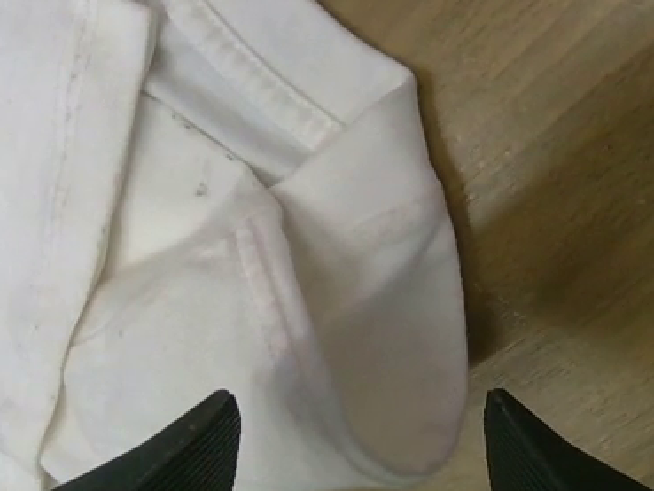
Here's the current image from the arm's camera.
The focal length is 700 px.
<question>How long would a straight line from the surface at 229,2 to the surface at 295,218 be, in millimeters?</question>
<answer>55 mm</answer>
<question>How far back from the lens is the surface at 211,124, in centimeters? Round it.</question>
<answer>19 cm</answer>
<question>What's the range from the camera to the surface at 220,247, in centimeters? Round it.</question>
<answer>17 cm</answer>
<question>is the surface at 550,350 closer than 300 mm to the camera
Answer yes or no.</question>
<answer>Yes</answer>
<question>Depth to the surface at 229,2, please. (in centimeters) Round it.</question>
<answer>18 cm</answer>
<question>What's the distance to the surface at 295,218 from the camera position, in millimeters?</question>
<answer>174 mm</answer>
